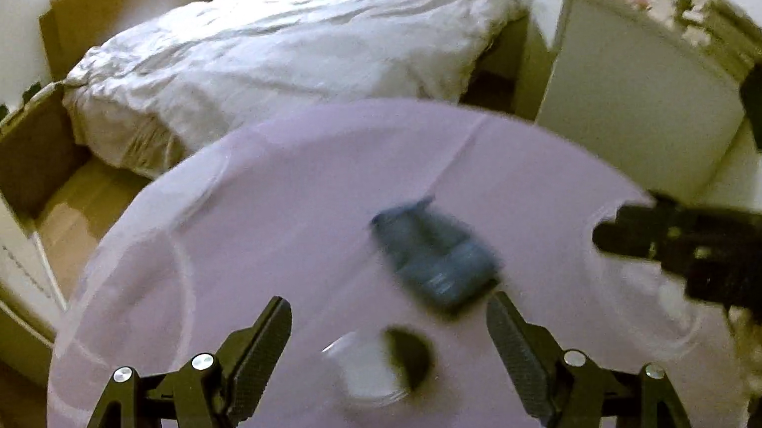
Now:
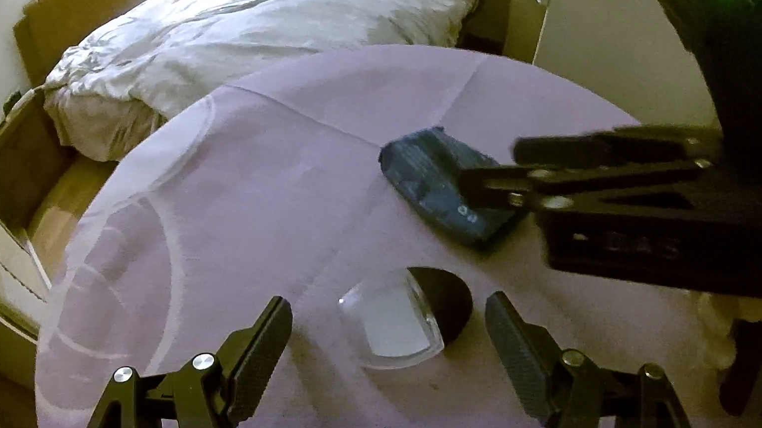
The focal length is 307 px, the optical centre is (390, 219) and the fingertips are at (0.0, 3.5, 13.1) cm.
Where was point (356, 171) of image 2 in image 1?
[350, 233]
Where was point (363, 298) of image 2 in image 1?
[346, 348]
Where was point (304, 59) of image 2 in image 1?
[313, 109]
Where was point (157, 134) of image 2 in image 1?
[174, 172]
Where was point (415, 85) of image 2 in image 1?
[413, 147]
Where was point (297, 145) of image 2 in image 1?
[300, 201]
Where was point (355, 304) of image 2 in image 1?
[339, 352]
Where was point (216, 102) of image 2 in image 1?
[231, 148]
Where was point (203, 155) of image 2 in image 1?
[216, 201]
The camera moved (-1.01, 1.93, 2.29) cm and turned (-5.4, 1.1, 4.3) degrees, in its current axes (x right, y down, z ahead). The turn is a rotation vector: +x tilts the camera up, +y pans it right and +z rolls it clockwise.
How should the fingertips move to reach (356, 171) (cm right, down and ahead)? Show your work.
Same point in image 1: (350, 233)
Lens distortion: small
Without the rotation = (350, 233) rotated by (5.4, -1.1, -4.3) degrees = (344, 207)
Parallax in y = 207 - 171 = 36 px
Pixels from centre = 207 - 219 = -12 px
Depth = (focal length * move down - pixels from centre * move ahead) / parallax = (307 * 1.93 - (-12) * 2.29) / 36 = (592.51 - (-27.48)) / 36 = 619.99 / 36 = 17.2 cm
Right of the camera = (x - centre x) * depth / focal length = (356 - 390) * 17.2 / 307 = -1.9 cm
Down from the camera = (y - centre y) * depth / focal length = (171 - 219) * 17.2 / 307 = -2.7 cm
Offset = (right, down, depth) - fingertips = (-1.9, -2.7, 17.2) - (0.0, 3.5, 13.1) = (-1.9, -6.2, 4.1) cm
Between the fingers? no
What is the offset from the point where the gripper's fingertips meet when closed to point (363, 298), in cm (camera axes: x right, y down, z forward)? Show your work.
Same point in image 1: (346, 348)
Lens distortion: too large to triangulate
Estimated depth ~ 12.7 cm
Right of the camera = (x - centre x) * depth / focal length = (363 - 390) * 12.7 / 307 = -1.1 cm
Down from the camera = (y - centre y) * depth / focal length = (298 - 219) * 12.7 / 307 = 3.3 cm
Offset = (right, down, depth) - fingertips = (-1.1, 3.3, 12.7) - (0.0, 3.5, 13.1) = (-1.1, -0.2, -0.4) cm
Between the fingers? yes
